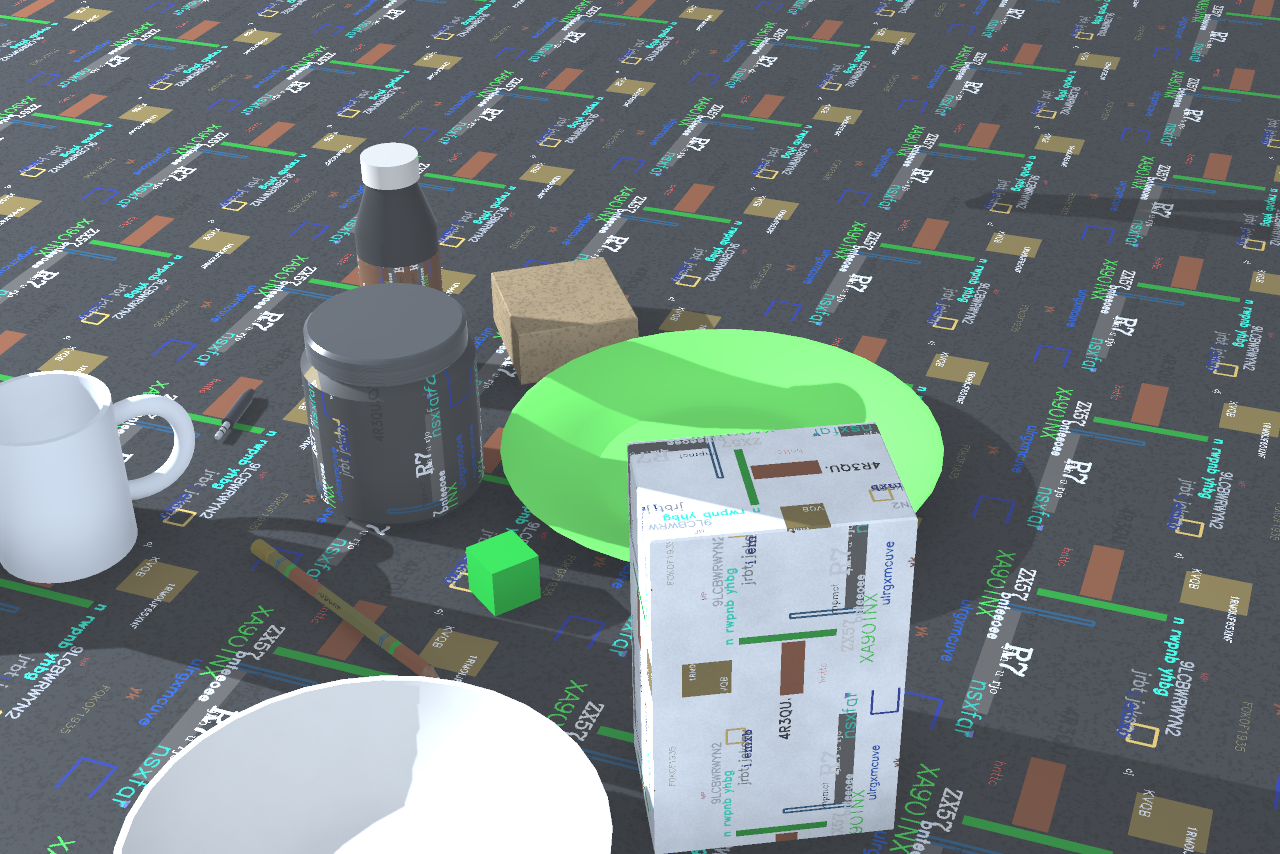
The range from the camera to the plug @ (235, 412) is 40.0 inches.
Along the camera's viewing axis, the box @ (559, 314) is 41.2 inches out.
Looking through the camera, the pencil @ (343, 609) is about 34.3 inches away.
For the spot at (161, 776) versus the jar @ (392, 404), the deeper object is the jar @ (392, 404).
From where the picture was taken, the spot at (871, 660) is about 27.8 inches away.
The camera sees the spot at (618, 507) at a depth of 37.0 inches.
The camera is separated from the spot at (659, 241) by 46.8 inches.
The camera sees the spot at (142, 30) at a depth of 59.5 inches.
